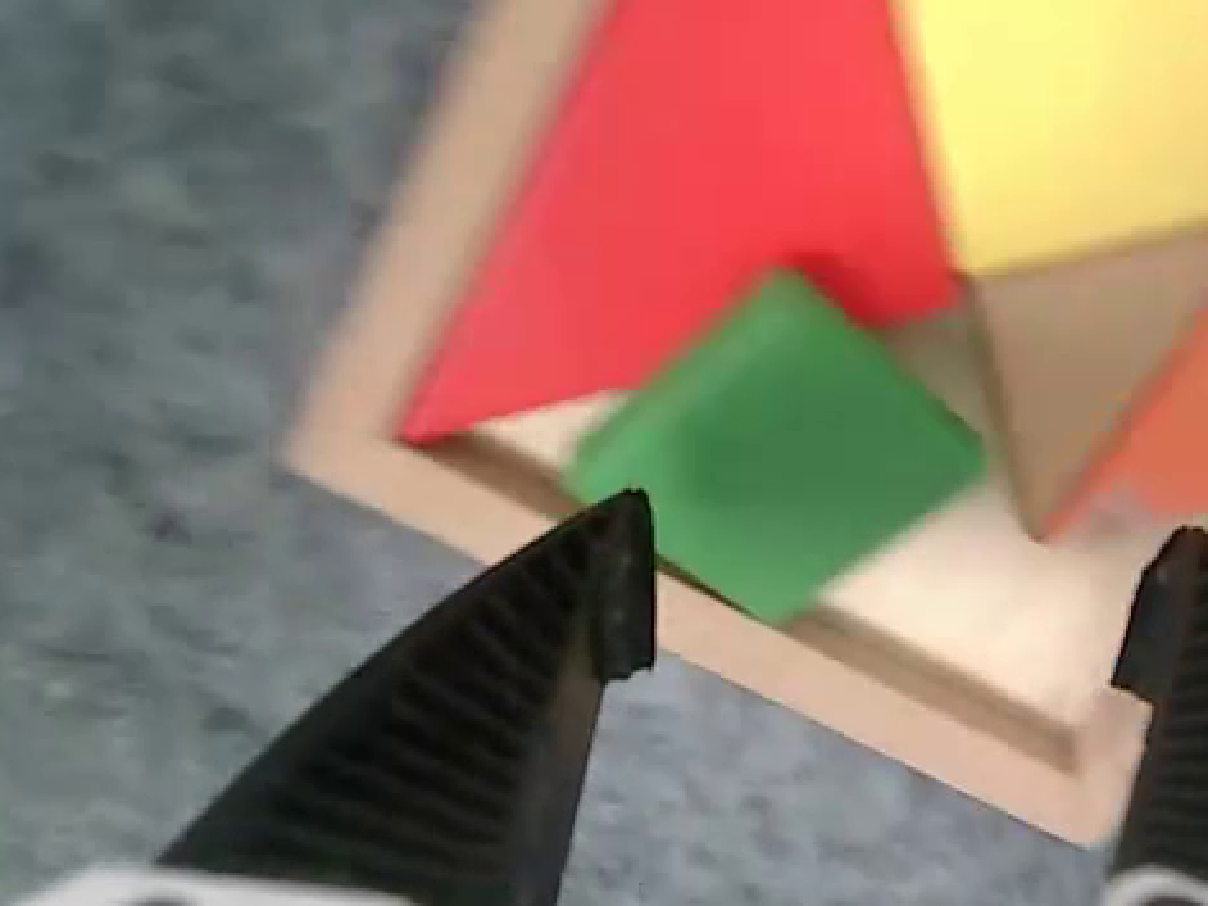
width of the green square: 1.5 inches
